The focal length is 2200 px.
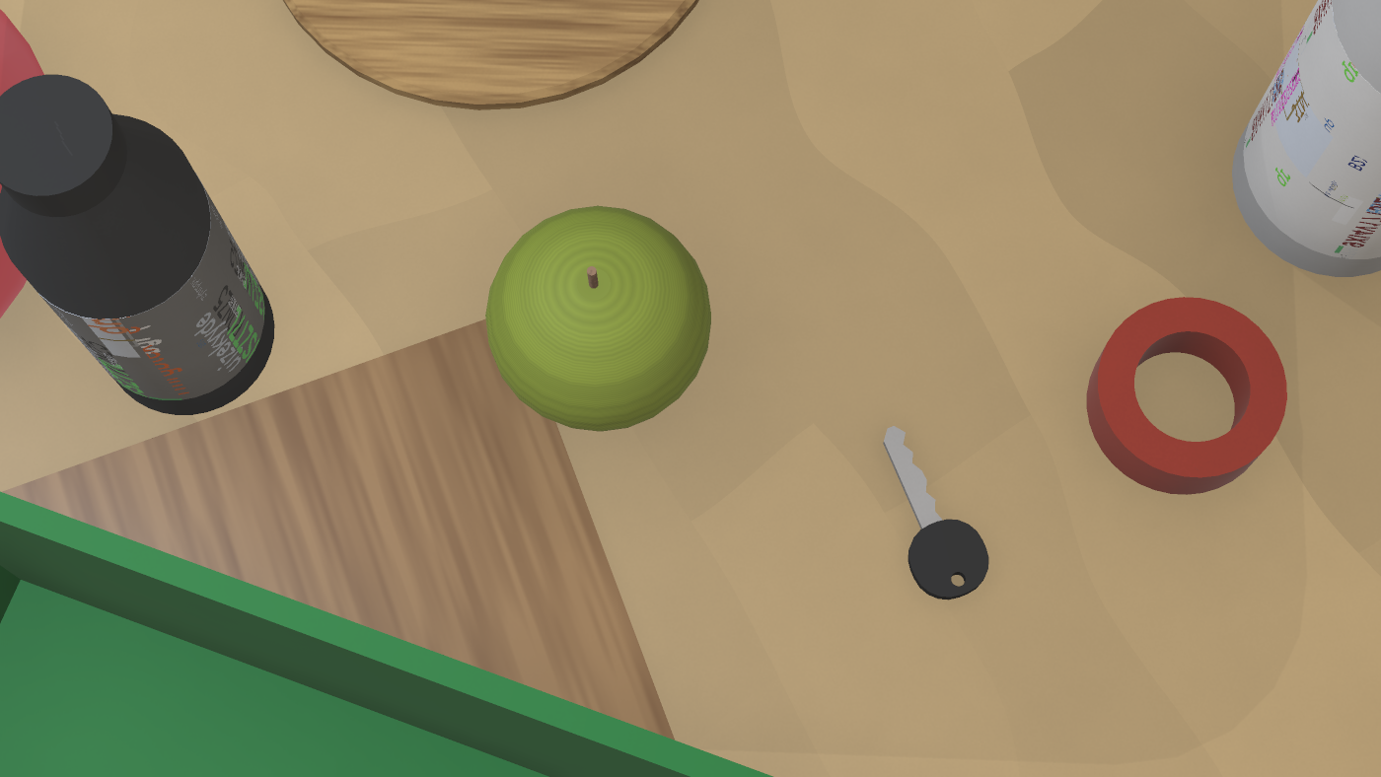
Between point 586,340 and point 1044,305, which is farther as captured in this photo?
point 1044,305

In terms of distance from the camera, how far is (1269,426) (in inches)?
23.87

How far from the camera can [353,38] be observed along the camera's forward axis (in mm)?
655

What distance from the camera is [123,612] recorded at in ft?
1.952

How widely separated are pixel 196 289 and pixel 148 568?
0.093 metres

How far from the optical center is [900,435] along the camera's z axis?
0.623 meters

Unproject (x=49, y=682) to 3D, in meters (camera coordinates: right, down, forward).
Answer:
(-0.176, 0.081, 0.604)

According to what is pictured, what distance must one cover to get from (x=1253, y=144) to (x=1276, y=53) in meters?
0.051

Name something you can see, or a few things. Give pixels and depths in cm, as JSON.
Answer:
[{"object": "bottle", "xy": [128, 248], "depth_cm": 52.6}, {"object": "key", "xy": [936, 534], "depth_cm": 61.4}]

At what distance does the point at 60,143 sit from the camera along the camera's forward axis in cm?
50.0

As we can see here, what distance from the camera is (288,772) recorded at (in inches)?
23.47

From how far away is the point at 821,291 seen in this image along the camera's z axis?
0.639 metres

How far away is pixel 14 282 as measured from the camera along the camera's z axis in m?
0.624

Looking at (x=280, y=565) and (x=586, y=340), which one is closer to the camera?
(x=586, y=340)

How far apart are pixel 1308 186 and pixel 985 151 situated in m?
0.098

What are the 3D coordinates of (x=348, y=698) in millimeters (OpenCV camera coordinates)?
(-92, 83, 593)

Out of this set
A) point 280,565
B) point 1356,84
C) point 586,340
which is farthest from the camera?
point 280,565

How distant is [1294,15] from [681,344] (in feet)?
0.733
